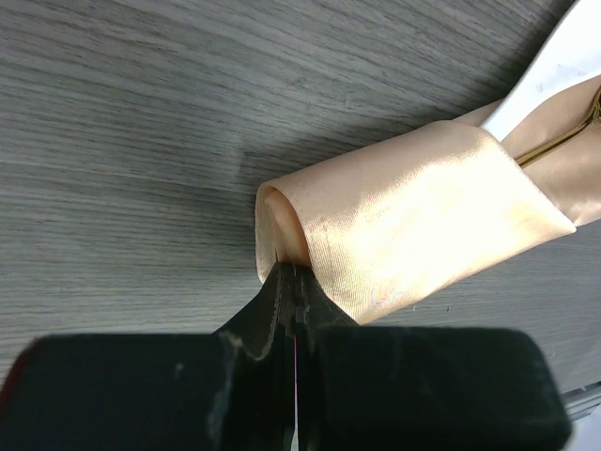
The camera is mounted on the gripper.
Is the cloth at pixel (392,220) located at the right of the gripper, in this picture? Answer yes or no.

Yes

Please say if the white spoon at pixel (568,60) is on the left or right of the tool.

Should be right.

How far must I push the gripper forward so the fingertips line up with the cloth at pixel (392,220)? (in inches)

Still 0.3 inches.

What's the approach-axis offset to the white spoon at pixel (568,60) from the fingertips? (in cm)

7.0 centimetres more.

